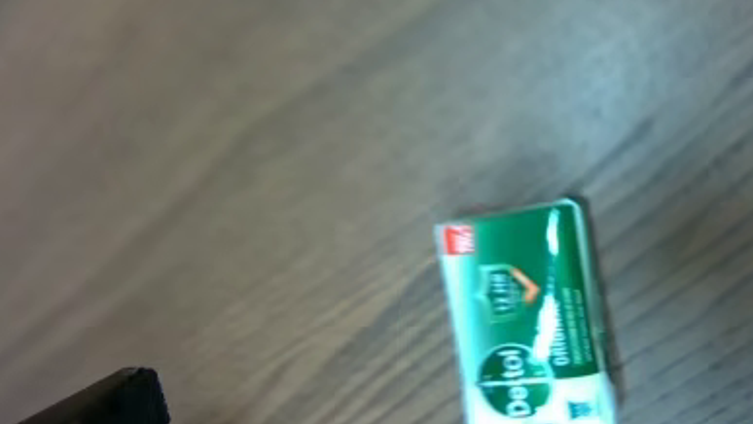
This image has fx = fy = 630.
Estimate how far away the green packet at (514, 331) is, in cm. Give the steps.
Physical size ≈ 5.4 cm
Edge pixels: (456, 341), (600, 317)
Apparent size = √((600 - 456)² + (341 - 317)²) = 146 px
Distance = focal length · physical size / apparent size = 630 · 5.4 / 146 = 23.3 cm
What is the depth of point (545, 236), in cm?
22.9
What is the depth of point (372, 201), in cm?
27.9
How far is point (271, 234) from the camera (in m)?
0.294
